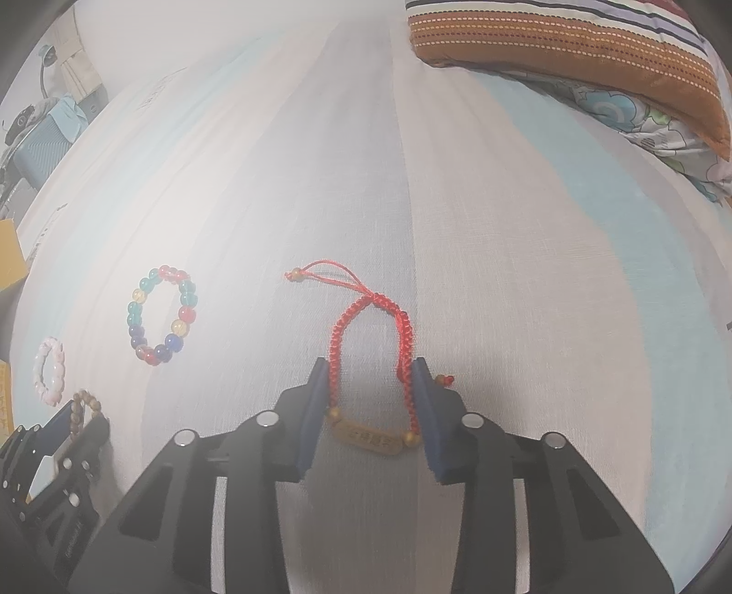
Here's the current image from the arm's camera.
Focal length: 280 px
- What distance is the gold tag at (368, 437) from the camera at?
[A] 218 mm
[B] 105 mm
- B
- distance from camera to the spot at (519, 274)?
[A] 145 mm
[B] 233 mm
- A
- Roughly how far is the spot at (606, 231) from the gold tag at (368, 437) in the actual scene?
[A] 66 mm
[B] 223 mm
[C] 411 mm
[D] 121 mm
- B
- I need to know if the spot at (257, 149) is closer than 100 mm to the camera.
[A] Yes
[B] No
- B
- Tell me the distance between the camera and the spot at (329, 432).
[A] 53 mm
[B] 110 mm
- B
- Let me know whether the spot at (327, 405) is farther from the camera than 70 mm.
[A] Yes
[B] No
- A
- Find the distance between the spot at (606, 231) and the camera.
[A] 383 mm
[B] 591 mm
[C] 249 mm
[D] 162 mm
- D
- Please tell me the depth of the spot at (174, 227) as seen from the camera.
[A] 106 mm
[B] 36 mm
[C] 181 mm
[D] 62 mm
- C
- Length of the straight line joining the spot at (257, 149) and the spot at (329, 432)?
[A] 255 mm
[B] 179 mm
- A
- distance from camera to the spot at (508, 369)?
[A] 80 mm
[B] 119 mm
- B
